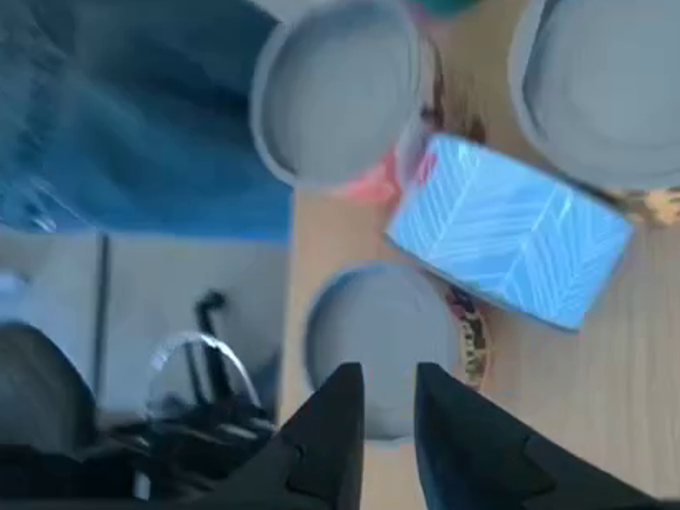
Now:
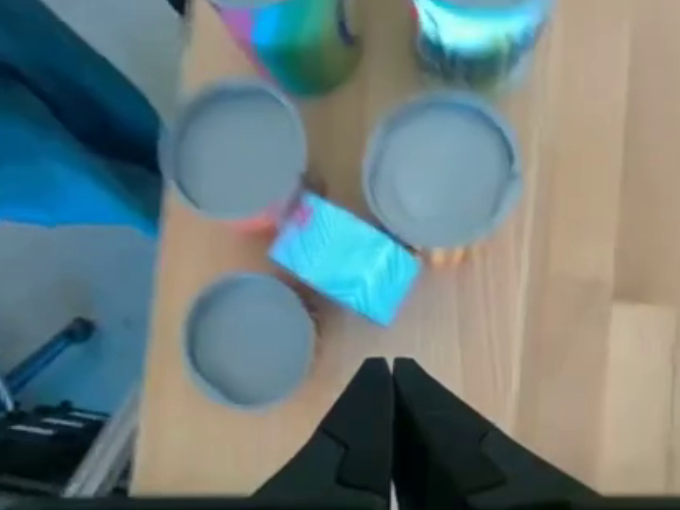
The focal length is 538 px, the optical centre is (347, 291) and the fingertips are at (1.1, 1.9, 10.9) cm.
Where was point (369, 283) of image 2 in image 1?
[529, 259]
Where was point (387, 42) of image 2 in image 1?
out of view
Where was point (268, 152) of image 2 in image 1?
[376, 88]
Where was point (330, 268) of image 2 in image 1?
[460, 241]
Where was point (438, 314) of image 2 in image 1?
[676, 302]
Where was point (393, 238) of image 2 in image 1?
[572, 183]
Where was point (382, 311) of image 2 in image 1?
[563, 306]
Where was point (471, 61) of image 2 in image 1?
out of view
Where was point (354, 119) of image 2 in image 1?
[505, 11]
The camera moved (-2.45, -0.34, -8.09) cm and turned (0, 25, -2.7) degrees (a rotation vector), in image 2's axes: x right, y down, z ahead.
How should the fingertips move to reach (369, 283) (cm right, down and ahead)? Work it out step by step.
In image 1: (529, 259)
Lens distortion: small
Without the rotation = (529, 259) rotated by (0, -25, 2.7) degrees = (289, 263)
Disparity in x = 289 - 369 = -80 px
Pixels from centre = 289 - 347 = -58 px
Depth = (focal length * move right - pixels from centre * move ahead) / disparity = (538 * (-2.45) - (-58) * (-8.09)) / (-80) = (-1318.1 - 469.22) / (-80) = -1787.32 / (-80) = 22.3 cm
Right of the camera = (x - centre x) * depth / focal length = (369 - 347) * 22.3 / 538 = 0.9 cm
Down from the camera = (y - centre y) * depth / focal length = (283 - 291) * 22.3 / 538 = -0.3 cm
Offset = (right, down, depth) - fingertips = (0.9, -0.3, 22.3) - (1.1, 1.9, 10.9) = (-0.2, -2.2, 11.4) cm
Between the fingers? no
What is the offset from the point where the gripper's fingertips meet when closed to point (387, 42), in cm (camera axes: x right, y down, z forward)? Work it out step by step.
In image 1: out of view, so can't triangulate
Depth ≈ 28.6 cm
Right of the camera = (x - centre x) * depth / focal length = (387 - 347) * 28.6 / 538 = 2.1 cm
Down from the camera = (y - centre y) * depth / focal length = (42 - 291) * 28.6 / 538 = -13.2 cm
Offset = (right, down, depth) - fingertips = (2.1, -13.2, 28.6) - (1.1, 1.9, 10.9) = (1.0, -15.1, 17.7) cm
Between the fingers? no
